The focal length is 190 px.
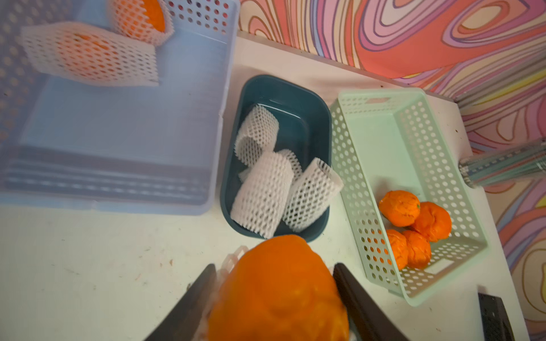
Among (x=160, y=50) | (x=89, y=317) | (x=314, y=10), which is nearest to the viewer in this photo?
(x=89, y=317)

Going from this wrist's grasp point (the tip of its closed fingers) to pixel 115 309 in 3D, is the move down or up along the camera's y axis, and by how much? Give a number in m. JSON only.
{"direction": "down", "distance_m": 0.111}

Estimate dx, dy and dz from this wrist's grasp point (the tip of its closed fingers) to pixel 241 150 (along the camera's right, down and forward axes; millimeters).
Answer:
(-50, -74, 192)

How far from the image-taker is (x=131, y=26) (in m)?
0.279

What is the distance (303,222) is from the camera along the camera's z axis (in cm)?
28.3

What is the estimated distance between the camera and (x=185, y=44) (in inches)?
13.99

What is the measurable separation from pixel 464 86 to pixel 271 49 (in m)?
0.633

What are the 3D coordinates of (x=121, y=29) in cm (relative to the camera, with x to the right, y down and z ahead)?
(-23.0, -19.4, 28.6)

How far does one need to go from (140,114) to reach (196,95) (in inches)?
3.54

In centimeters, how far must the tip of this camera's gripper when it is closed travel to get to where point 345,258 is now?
30.4

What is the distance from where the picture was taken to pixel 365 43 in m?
0.472

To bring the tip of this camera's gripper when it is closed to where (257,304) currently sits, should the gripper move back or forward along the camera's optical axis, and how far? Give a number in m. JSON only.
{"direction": "back", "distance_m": 0.028}

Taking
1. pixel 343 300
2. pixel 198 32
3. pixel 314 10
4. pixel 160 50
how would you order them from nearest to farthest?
pixel 343 300 < pixel 160 50 < pixel 198 32 < pixel 314 10

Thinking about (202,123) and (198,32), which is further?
(198,32)

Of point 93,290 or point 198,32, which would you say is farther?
point 198,32

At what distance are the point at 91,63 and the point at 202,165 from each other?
0.186m

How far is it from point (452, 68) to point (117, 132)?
80.9 centimetres

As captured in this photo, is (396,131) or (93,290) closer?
(93,290)

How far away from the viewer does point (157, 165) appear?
0.286m

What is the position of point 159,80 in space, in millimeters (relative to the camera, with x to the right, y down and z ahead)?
(-193, -138, 322)

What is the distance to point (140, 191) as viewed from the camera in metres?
0.270

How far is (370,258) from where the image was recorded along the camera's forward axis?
1.095 feet

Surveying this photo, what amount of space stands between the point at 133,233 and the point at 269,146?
0.707ft

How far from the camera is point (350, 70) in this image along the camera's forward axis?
0.514 m

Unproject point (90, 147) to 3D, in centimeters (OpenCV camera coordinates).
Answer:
(-25.6, -2.7, 26.4)

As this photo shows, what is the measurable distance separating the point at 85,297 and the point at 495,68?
0.991 metres

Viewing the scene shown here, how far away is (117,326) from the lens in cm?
22.8
